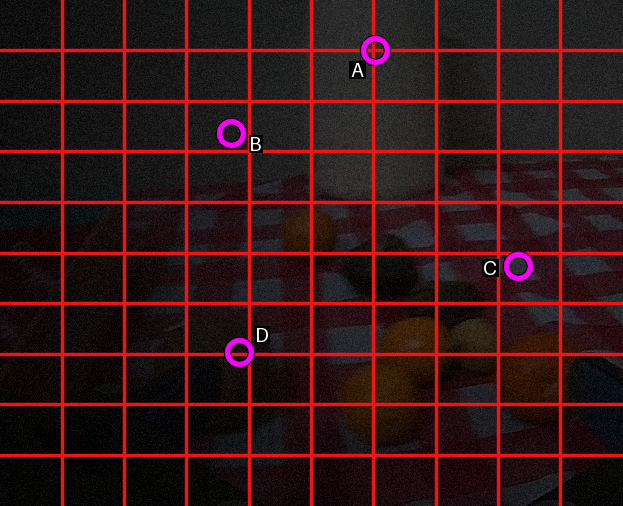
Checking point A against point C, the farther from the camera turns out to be point A.
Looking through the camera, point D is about 222 millimeters away.
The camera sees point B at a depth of 570 millimeters.
